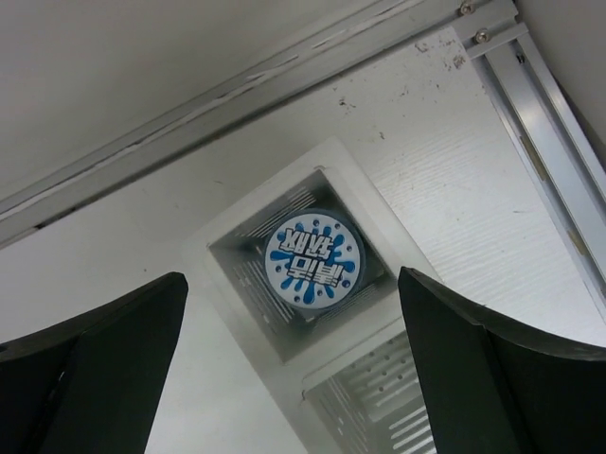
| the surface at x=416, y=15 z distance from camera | 323 mm |
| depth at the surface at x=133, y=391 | 103 mm |
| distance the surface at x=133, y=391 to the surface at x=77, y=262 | 300 mm |
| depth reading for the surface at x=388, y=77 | 312 mm |
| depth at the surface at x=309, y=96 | 324 mm |
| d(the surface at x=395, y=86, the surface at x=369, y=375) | 240 mm |
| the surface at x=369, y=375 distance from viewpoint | 305 mm |
